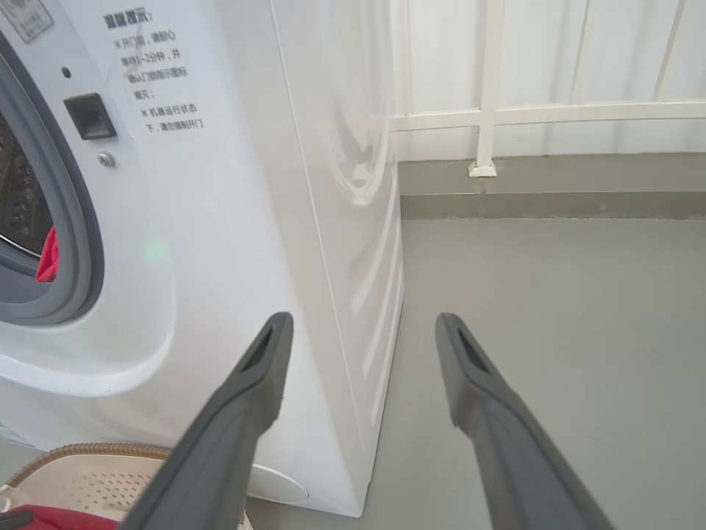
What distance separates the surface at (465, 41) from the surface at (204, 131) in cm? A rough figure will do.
107 cm
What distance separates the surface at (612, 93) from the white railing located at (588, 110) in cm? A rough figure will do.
12 cm
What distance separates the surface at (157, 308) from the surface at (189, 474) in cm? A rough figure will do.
24 cm
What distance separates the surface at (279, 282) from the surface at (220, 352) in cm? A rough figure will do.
9 cm
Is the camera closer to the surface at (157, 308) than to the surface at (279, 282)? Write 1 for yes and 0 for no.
0
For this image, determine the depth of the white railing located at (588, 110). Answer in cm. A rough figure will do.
95 cm
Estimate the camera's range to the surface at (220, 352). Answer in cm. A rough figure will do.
26 cm
